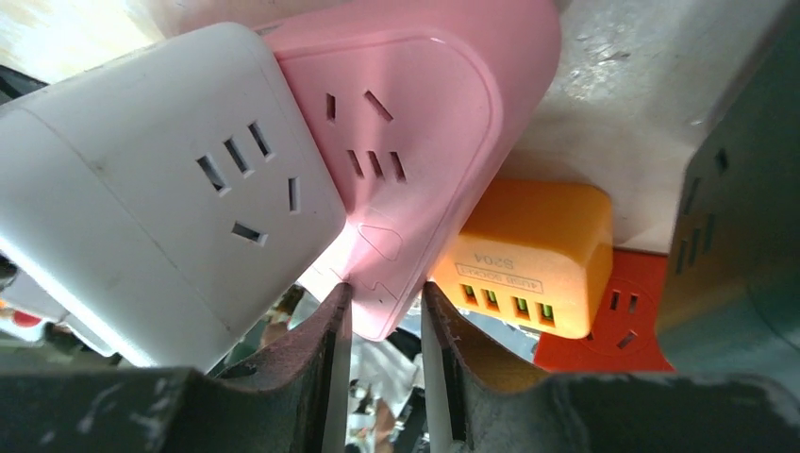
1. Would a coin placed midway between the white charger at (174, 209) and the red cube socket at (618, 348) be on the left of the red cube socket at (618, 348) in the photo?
yes
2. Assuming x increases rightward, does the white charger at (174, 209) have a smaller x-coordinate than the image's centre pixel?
yes
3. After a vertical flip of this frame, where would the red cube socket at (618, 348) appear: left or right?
right
